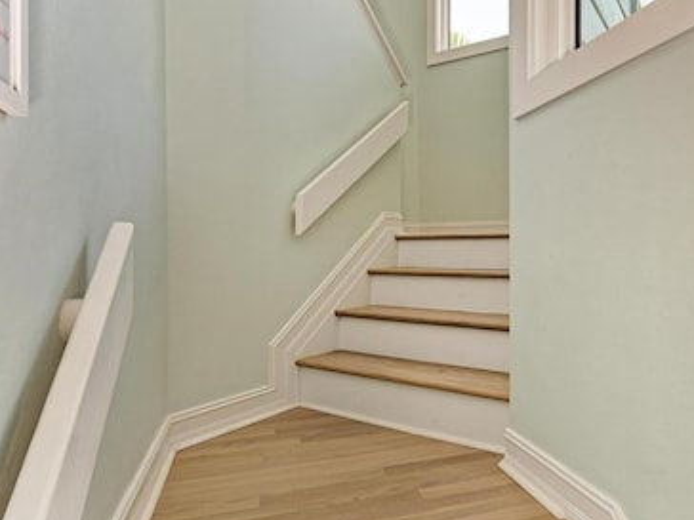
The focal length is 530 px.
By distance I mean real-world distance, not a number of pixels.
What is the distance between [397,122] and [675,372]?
2.06 m

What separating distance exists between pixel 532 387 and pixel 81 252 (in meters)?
1.06

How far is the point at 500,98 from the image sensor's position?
9.15ft

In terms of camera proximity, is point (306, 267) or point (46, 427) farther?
point (306, 267)

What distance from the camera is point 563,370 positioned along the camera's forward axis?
3.89 feet

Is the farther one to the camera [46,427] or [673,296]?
[673,296]

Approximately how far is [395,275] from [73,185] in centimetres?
154

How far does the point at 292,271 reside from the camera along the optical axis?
6.93ft

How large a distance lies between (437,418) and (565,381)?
59 centimetres

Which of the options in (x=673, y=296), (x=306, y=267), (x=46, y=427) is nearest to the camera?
(x=46, y=427)

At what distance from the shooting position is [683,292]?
0.81 m

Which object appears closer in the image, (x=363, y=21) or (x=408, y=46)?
(x=363, y=21)

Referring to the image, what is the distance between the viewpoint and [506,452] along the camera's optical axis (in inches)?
57.0

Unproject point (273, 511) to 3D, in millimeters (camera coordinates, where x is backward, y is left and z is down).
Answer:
(-1278, 162, 587)

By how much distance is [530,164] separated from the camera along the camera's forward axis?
135cm

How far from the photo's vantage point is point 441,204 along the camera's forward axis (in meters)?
3.01

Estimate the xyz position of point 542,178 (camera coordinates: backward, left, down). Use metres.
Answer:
(-1.29, -0.50, -0.21)

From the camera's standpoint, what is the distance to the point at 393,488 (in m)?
1.34

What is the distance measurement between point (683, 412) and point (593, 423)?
0.89 ft

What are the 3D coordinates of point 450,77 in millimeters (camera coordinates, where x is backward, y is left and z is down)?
(-2999, -618, -1069)

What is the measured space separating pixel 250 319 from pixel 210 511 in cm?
76

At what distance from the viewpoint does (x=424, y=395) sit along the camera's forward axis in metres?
1.71

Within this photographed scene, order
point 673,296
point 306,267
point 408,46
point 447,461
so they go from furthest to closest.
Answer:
point 408,46 → point 306,267 → point 447,461 → point 673,296
